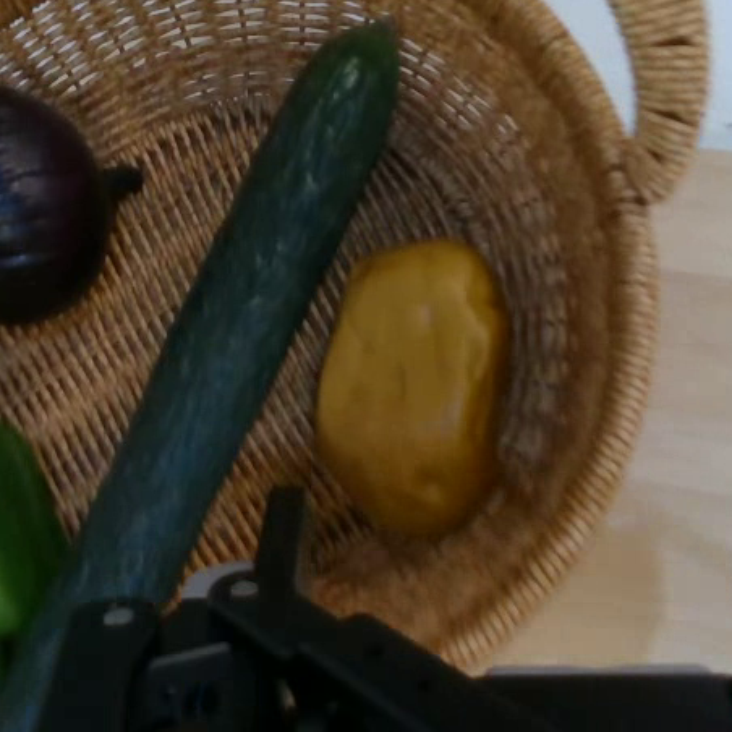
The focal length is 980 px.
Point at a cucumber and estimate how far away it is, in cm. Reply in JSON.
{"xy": [277, 242], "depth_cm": 32.0}
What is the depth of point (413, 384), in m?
0.293
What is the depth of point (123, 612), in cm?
12.3
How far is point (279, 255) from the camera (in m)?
0.320
